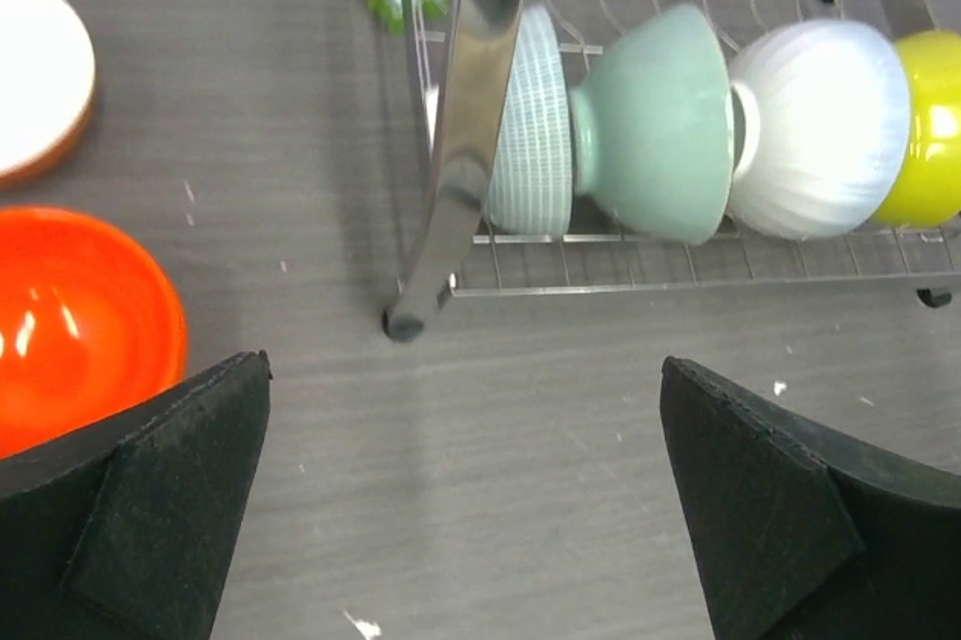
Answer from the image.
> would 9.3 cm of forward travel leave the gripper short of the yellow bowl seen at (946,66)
yes
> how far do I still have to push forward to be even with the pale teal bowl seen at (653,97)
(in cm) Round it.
17 cm
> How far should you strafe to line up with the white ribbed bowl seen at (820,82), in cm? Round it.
right: 17 cm
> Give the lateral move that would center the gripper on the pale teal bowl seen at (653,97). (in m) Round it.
right: 0.08 m
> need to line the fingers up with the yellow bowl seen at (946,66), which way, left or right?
right
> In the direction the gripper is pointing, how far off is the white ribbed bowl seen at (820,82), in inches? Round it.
8 in
